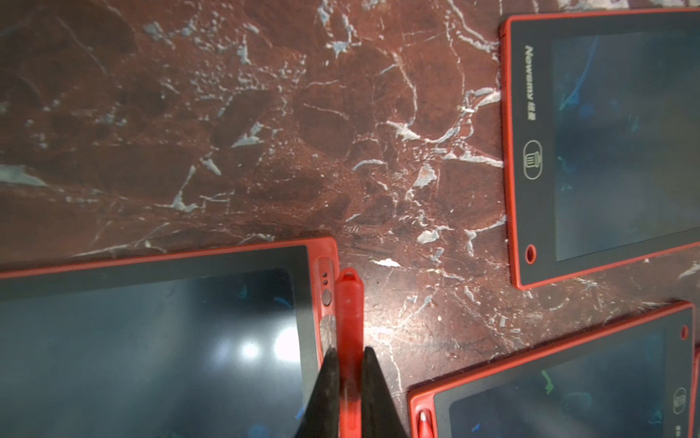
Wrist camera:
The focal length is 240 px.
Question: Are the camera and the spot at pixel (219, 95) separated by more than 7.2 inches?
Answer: no

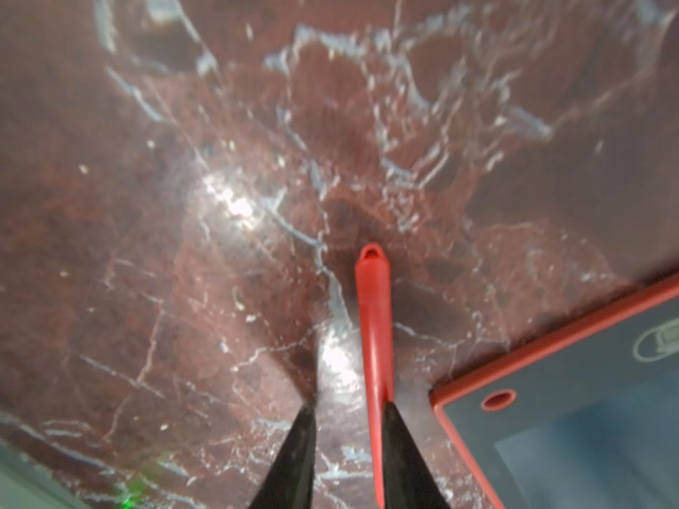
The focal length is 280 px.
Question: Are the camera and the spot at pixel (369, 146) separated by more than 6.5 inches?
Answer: no

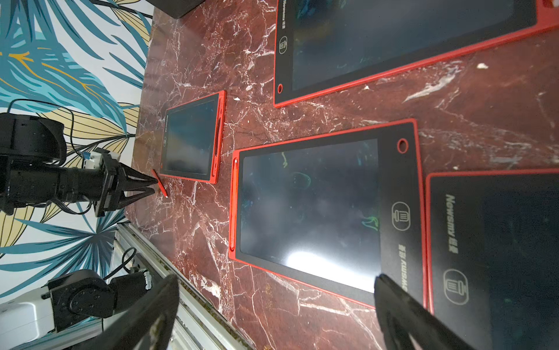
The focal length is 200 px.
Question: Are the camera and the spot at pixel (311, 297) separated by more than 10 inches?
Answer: no

